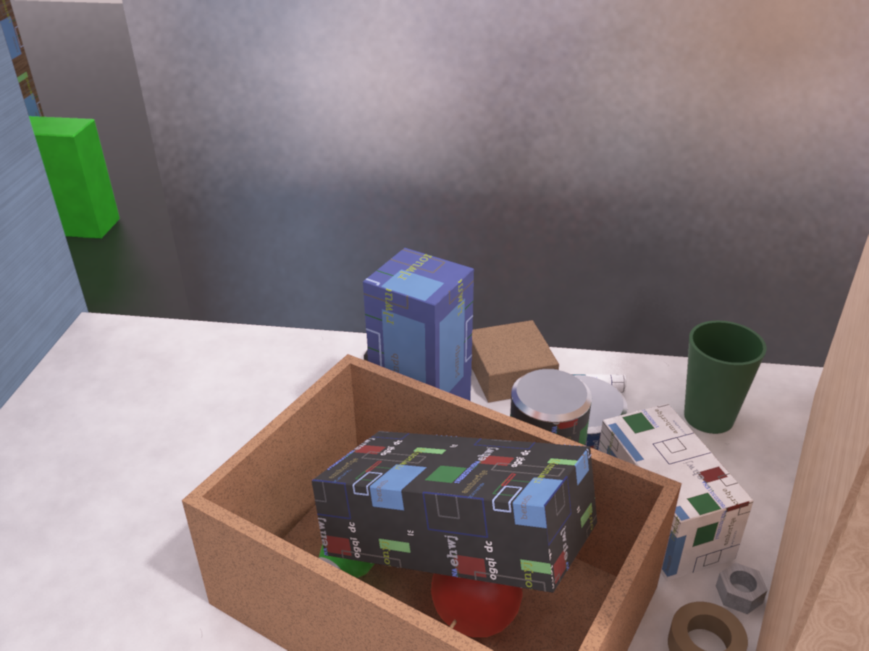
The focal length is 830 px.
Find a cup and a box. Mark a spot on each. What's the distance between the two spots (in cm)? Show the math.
Cup: at (719, 379), depth ~ 77.1 cm
Box: at (460, 507), depth ~ 54.2 cm
Difference in the image plane ~ 25.7 cm
Depth difference = 77.1 - 54.2 = 22.9 cm
Total distance = sqrt(difference in the image plane**2 + depth difference**2) = sqrt(25.7**2 + 22.9**2) = 34.4 cm
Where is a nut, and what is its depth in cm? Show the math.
Location: (745, 580)
Opposite edges: (733, 609), (748, 567)
Size in pixels = sqrt((748 - 733)**2 + (609 - 567)**2) = 45 px
True size ~ 3.6 cm
Distance = focal length * true size / size in pixels = 830 * 3.6 / 45 = 66.4 cm
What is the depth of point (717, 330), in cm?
81.4
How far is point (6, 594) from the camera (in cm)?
67.2
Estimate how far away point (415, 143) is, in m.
1.14
